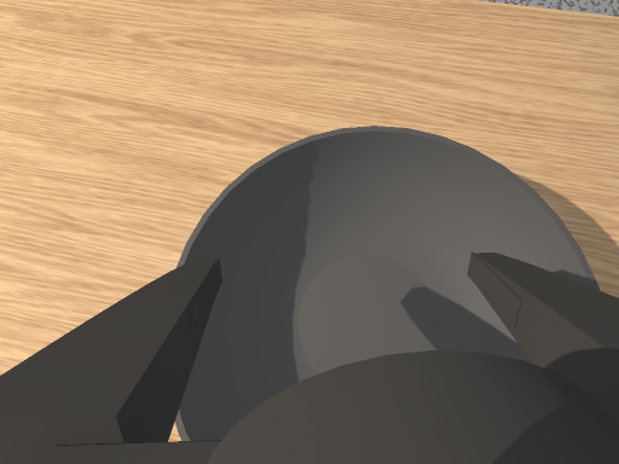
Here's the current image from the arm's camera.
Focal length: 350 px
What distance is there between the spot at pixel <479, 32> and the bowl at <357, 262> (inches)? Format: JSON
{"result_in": 7.7}
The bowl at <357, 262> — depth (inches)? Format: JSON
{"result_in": 8.3}
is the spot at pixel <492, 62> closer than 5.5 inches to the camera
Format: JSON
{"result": false}
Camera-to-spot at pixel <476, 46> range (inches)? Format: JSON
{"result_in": 9.9}
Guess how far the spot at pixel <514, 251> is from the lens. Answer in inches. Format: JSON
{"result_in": 7.1}
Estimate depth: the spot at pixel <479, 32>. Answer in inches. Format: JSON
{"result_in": 10.0}
